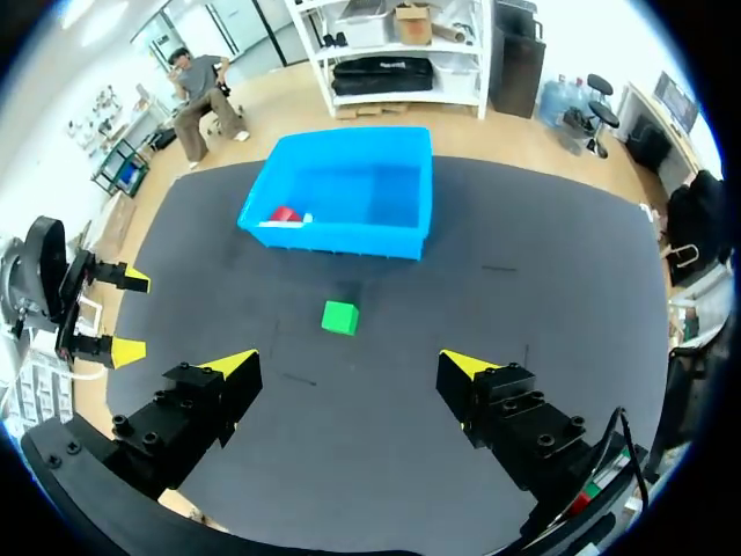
> i need the depth for the green cube at pixel <340, 315>
Give it in inches. Roughly is fine. Format: JSON
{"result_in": 10}
